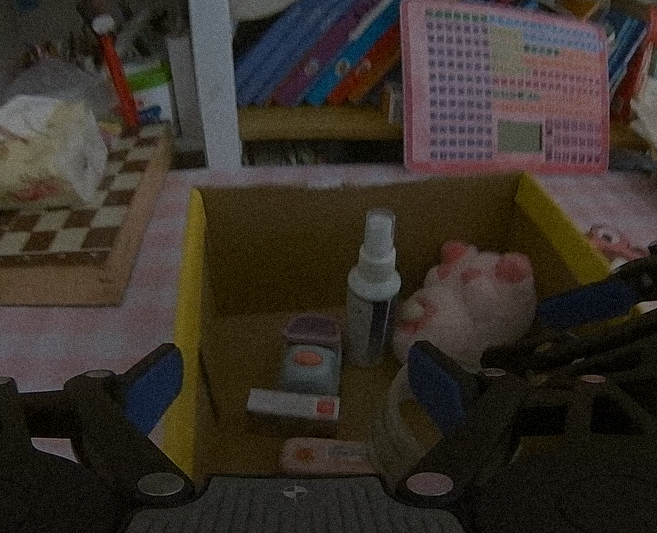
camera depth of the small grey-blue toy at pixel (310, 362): 27.6 cm
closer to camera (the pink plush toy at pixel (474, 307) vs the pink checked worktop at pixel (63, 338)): the pink plush toy
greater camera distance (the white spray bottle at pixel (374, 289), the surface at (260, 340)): the surface at (260, 340)
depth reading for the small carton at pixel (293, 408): 26.1 cm
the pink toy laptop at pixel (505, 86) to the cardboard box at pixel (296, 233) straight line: 37.9 cm
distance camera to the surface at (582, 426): 7.2 cm
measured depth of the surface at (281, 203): 29.7 cm
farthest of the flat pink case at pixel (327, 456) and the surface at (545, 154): the surface at (545, 154)
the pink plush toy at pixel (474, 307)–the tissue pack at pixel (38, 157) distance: 37.4 cm
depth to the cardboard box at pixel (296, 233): 31.4 cm
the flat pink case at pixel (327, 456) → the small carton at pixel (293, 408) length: 3.5 cm
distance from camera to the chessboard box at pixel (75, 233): 35.5 cm
